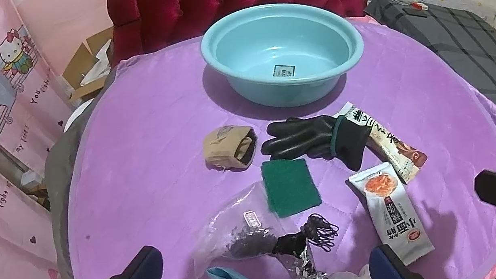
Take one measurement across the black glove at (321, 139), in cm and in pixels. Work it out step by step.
Actual size ~ 14.5 cm
Endpoints: (267, 132), (365, 145)
Apparent size = sqrt((365 - 267)**2 + (145 - 132)**2) = 99 px
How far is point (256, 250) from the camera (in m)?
0.290
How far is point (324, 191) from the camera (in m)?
0.326
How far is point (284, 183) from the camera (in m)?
0.324
